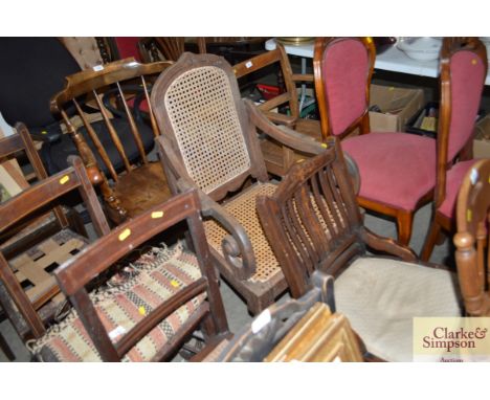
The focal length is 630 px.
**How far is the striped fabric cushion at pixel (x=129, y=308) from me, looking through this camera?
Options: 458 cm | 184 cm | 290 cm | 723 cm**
184 cm

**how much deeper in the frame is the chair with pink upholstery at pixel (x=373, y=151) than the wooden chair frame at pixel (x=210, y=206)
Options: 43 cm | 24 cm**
43 cm

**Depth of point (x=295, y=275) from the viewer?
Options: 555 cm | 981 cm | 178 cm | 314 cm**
178 cm

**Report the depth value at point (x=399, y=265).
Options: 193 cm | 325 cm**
193 cm

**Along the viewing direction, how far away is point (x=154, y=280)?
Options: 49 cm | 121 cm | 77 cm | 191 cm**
191 cm

